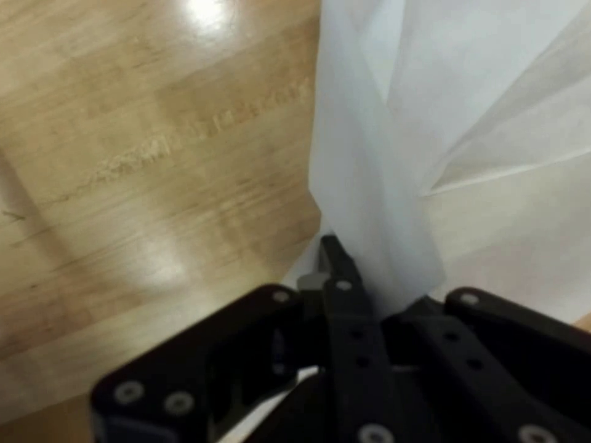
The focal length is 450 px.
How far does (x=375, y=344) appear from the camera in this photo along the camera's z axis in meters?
0.098

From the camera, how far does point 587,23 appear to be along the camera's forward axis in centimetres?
16.6

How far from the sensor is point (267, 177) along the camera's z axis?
0.587 ft

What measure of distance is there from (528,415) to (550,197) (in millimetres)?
116

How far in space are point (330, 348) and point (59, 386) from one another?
151 millimetres

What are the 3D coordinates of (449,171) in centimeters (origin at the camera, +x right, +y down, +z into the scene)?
(5.7, -1.8, 17.2)

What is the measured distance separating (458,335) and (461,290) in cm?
3.1

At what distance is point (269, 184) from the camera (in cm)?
17.9

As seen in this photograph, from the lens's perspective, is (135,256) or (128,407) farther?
(135,256)

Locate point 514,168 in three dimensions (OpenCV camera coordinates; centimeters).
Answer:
(8.0, -2.0, 17.2)

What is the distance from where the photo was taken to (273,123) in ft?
0.583

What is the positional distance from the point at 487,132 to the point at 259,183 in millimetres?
87

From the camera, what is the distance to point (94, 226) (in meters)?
0.185

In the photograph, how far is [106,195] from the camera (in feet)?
0.604

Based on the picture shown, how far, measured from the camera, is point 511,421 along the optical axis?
77mm

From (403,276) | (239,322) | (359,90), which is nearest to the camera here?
(239,322)

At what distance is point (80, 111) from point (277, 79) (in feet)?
0.274

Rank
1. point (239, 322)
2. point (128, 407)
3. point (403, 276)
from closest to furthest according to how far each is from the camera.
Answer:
point (128, 407)
point (239, 322)
point (403, 276)

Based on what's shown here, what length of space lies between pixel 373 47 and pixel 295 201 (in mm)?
65

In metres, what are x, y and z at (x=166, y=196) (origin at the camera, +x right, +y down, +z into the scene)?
(-0.053, -0.010, 0.182)

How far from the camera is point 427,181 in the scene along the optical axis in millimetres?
172

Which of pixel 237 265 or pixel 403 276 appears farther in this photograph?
pixel 237 265

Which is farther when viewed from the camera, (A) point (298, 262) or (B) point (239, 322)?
(A) point (298, 262)
